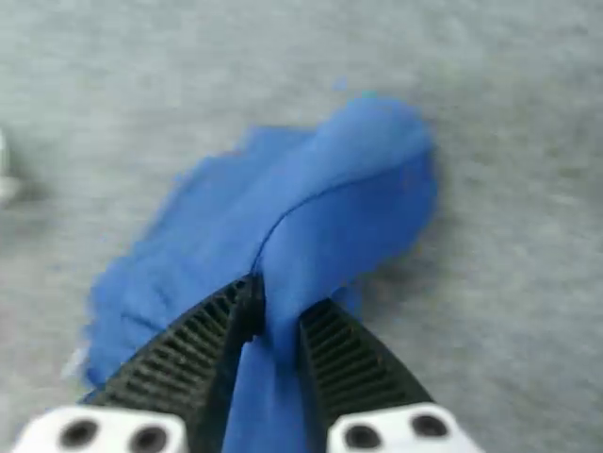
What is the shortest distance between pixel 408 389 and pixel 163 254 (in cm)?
15.2

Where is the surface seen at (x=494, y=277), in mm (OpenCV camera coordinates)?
(94, 27, 204)

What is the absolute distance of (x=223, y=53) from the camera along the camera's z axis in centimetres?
21.5

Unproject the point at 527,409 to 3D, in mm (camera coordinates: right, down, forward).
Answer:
(114, 92, 211)

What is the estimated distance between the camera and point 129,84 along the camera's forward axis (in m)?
0.228

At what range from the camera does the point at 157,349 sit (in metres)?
0.096

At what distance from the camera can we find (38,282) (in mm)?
259

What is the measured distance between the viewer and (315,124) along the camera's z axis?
0.691 feet

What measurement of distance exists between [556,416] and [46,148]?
304mm

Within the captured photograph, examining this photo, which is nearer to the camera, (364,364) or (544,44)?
(364,364)

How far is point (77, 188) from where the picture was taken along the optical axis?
244 mm

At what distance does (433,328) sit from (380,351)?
0.422 feet

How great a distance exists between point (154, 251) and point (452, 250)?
0.146 meters

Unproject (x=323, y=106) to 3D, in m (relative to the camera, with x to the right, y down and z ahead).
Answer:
(0.013, -0.056, 0.209)

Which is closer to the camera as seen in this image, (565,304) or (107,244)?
(565,304)

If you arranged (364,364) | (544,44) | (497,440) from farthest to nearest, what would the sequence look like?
1. (497,440)
2. (544,44)
3. (364,364)

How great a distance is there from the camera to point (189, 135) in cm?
22.5

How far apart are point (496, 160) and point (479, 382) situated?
0.109 meters

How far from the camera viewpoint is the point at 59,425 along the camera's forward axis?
7.2 centimetres

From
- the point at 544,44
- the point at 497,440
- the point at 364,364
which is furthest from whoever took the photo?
the point at 497,440

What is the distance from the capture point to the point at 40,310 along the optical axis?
262mm

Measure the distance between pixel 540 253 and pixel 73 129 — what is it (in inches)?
9.78
